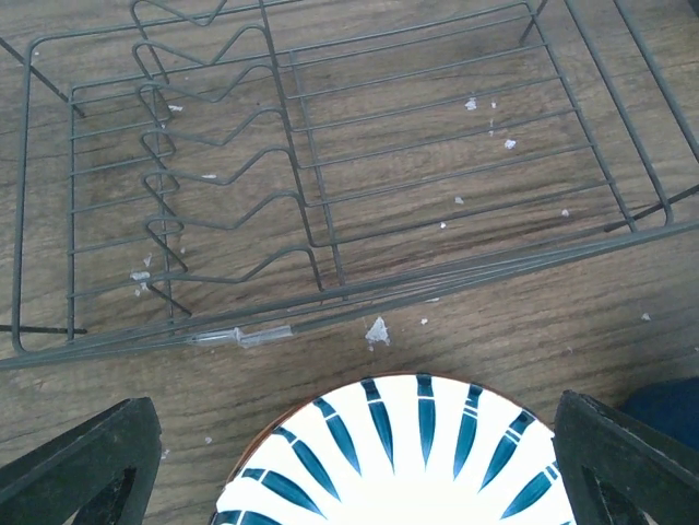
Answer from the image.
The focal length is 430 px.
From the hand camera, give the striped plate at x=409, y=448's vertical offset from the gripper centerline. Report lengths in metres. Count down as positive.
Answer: 0.104
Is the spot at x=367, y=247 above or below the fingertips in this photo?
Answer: above
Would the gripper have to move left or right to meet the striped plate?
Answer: right
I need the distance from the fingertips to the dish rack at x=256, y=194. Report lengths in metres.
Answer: 0.242
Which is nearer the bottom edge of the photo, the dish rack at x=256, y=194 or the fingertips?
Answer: the fingertips
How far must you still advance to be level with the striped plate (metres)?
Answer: 0.086
